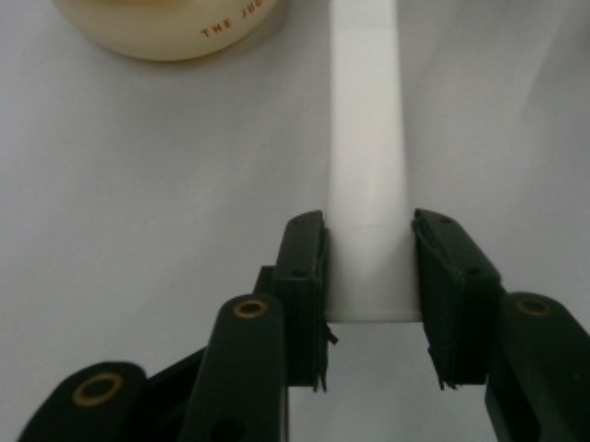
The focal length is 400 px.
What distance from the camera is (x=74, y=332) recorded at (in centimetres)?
15.2

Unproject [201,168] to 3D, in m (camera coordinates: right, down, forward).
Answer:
(-0.037, -0.021, 0.166)

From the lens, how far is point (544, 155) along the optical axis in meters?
0.16

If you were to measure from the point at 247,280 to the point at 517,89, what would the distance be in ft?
0.46

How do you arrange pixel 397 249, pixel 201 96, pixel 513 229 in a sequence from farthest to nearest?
pixel 201 96 > pixel 513 229 > pixel 397 249

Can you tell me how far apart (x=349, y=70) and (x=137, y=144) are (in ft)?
0.36

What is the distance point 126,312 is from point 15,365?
42 millimetres

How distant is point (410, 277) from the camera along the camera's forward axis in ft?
0.26

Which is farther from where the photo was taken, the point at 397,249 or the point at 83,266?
the point at 83,266

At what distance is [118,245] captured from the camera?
0.524 feet

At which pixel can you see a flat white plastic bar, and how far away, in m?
(367, 166), 0.084 m

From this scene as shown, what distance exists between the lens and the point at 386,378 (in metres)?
0.14

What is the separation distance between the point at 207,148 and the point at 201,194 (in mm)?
20

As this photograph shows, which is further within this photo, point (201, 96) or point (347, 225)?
point (201, 96)

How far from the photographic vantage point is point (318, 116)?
169 mm

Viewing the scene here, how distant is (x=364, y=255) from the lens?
79 millimetres

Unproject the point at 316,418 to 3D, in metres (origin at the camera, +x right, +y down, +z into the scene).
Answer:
(0.008, 0.069, 0.139)

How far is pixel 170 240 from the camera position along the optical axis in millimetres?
159
